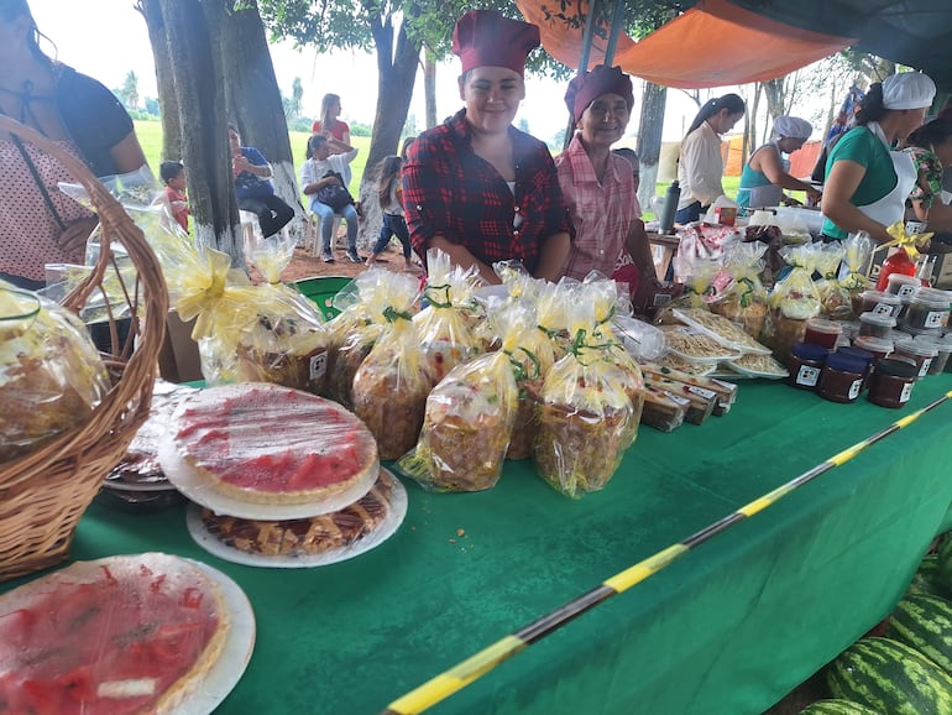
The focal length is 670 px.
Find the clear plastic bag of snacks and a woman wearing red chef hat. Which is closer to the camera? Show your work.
Clear plastic bag of snacks: at (584, 411), depth: about 102.3 cm
Woman wearing red chef hat: at (487, 163), depth: about 183.5 cm
Comparison: 102.3 < 183.5
Answer: clear plastic bag of snacks
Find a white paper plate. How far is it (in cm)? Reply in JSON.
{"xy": [304, 559], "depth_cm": 84.8}
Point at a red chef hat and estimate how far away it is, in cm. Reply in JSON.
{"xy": [493, 41], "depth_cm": 165.3}
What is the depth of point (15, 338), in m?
0.712
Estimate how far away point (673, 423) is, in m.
1.281
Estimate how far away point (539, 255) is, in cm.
200.7
